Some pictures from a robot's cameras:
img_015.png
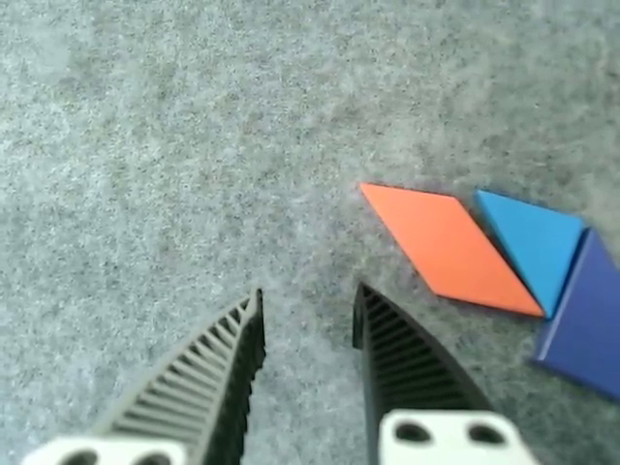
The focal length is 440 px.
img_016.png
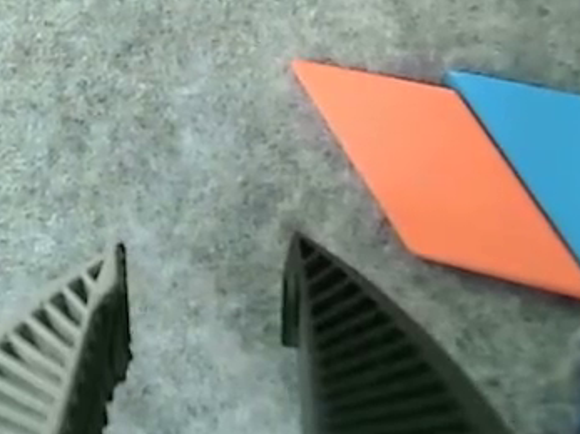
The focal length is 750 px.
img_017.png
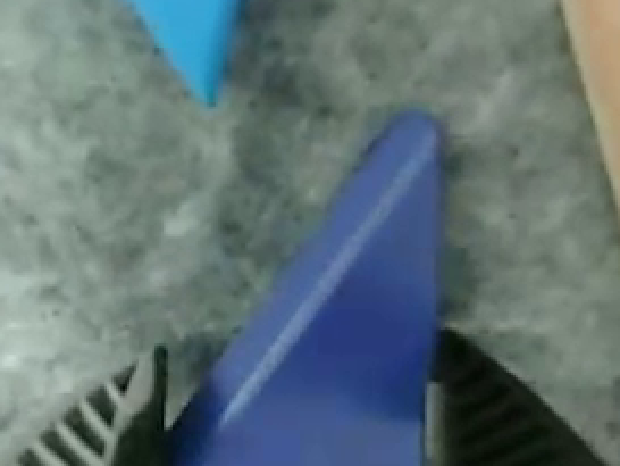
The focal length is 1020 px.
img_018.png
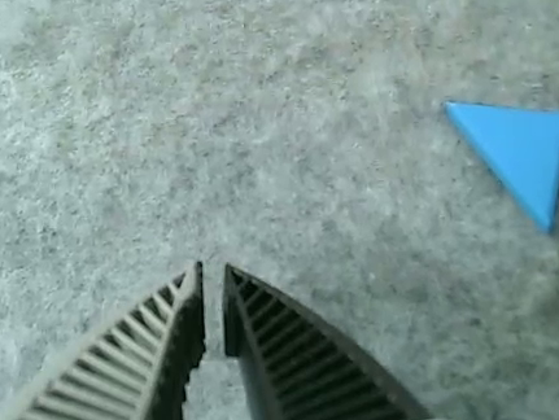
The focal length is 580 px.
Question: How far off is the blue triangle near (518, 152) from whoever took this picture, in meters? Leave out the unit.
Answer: 0.163

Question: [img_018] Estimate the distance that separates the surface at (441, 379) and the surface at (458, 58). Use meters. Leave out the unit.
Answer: 0.098

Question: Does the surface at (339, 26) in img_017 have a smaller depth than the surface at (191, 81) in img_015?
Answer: yep

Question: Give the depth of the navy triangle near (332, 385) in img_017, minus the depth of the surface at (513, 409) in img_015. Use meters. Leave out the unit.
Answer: -0.035

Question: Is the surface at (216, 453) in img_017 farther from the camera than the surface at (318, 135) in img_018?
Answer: nope

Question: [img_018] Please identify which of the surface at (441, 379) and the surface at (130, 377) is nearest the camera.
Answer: surface at (130, 377)

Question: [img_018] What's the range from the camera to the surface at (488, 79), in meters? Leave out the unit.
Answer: 0.181

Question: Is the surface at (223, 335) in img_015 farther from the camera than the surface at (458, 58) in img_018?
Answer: nope

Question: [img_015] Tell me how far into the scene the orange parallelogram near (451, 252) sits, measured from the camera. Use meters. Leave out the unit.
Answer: 0.148

